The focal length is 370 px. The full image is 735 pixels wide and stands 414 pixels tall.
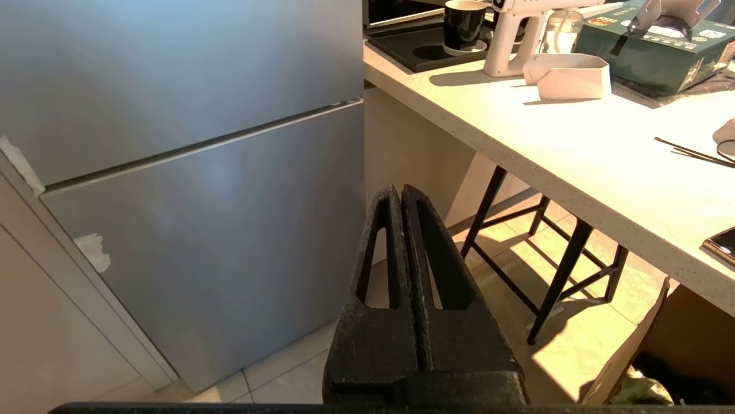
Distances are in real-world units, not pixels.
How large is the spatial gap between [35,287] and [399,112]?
0.932 metres

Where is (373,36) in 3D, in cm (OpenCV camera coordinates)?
(1.4, -44.3, 97.4)

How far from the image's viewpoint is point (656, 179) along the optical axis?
0.518 meters

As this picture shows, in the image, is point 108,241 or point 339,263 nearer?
point 108,241

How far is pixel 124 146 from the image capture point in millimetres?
634

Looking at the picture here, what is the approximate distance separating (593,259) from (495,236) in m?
0.380

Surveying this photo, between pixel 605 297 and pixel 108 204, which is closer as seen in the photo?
pixel 108 204

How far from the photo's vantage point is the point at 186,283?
2.859ft

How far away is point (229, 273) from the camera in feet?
3.036

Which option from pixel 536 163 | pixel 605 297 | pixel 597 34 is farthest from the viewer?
pixel 605 297

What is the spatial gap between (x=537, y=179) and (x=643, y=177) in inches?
5.50

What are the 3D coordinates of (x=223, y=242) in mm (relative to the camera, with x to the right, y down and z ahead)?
(-332, 82, 860)

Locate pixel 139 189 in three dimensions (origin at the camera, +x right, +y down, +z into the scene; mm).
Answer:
(-422, -32, 688)

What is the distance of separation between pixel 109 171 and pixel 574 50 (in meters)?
0.938

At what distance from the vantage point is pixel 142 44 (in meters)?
0.564

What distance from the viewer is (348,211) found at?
1.036 m

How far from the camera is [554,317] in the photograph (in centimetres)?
135.7

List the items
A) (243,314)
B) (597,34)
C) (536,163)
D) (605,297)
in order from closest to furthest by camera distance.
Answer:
(536,163)
(597,34)
(243,314)
(605,297)

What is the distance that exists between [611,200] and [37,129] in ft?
2.699

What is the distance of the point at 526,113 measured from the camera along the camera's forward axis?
67.0cm

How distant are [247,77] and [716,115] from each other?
0.834m

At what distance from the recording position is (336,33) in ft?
2.363

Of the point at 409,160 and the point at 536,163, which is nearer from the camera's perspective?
the point at 536,163
